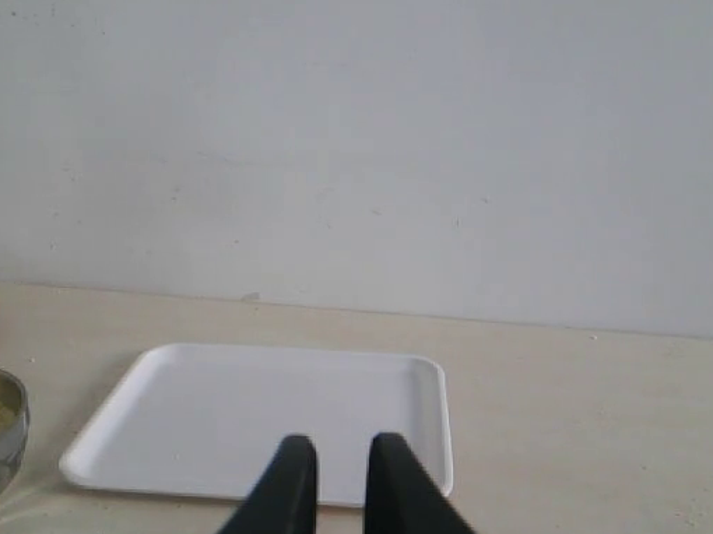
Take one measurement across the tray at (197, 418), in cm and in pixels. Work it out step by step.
Real size ≈ 26.0 cm
Edges: (94, 414), (449, 435)
Size in the image = √((449 − 94)² + (435 − 414)²) = 356 px
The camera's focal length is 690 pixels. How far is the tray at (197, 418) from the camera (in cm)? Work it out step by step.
Distance from the camera = focal length × real size / size in the image = 690 × 26.0 / 356 = 50.4 cm
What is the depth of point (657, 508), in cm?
44.4
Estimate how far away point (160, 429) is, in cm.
51.0
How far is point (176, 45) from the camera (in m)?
0.620
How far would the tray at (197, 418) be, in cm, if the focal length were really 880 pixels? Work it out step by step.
Distance from the camera = focal length × real size / size in the image = 880 × 26.0 / 356 = 64.3 cm
